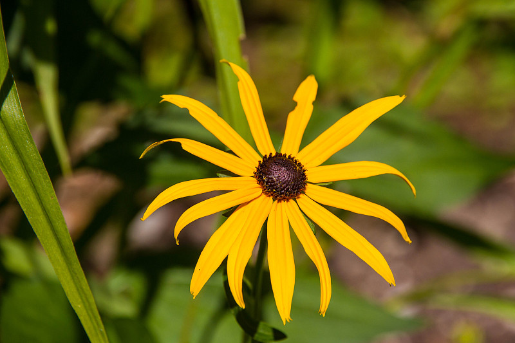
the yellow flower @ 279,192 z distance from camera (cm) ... 19.4
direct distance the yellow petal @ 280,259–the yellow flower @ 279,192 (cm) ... 2.1
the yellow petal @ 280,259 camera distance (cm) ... 18.2
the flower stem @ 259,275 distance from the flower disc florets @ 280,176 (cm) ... 2.7
